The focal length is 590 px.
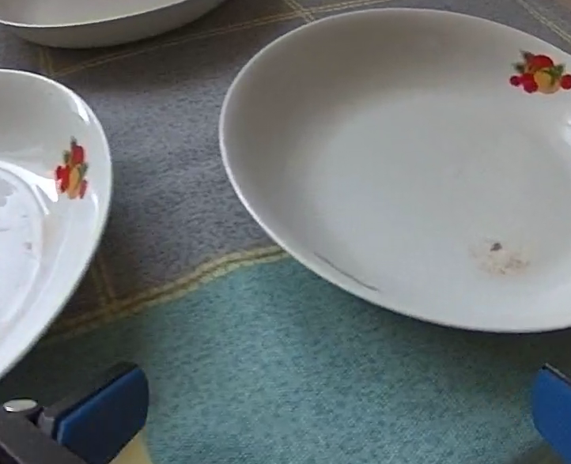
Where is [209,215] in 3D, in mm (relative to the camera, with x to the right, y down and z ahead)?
(-29, -6, 222)

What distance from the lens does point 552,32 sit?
0.328 metres

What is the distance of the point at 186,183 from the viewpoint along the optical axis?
0.766ft

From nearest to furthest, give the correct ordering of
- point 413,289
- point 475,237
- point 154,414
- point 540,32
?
point 154,414 < point 413,289 < point 475,237 < point 540,32

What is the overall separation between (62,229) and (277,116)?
94 mm

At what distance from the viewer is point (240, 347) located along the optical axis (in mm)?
186

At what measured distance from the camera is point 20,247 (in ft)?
0.675

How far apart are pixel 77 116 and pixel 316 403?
139 mm

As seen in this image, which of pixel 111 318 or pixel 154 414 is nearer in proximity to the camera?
pixel 154 414

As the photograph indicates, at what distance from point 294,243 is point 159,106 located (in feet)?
0.416

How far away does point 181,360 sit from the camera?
183 mm

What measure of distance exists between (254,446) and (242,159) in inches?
3.81

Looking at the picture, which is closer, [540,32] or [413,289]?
[413,289]

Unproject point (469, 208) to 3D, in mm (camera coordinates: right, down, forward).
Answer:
(71, -9, 221)

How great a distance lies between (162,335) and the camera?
18.9cm

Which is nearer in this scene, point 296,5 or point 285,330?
point 285,330

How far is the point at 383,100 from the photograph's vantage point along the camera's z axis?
260mm

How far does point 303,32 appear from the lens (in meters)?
0.251

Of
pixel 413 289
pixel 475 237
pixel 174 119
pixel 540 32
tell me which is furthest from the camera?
pixel 540 32

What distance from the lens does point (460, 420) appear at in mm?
168

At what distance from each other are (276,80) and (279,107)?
0.043ft

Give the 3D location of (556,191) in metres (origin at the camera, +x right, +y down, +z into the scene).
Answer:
(0.111, -0.017, 0.225)

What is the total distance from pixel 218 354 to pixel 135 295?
0.038 metres
